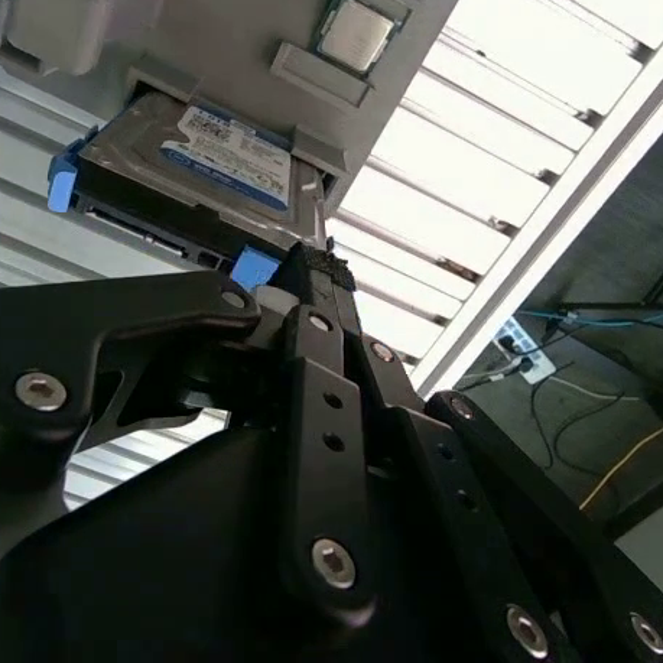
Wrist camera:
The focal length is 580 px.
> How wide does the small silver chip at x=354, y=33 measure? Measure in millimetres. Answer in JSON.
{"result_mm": 33}
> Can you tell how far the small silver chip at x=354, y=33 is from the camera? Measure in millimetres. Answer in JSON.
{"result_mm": 303}
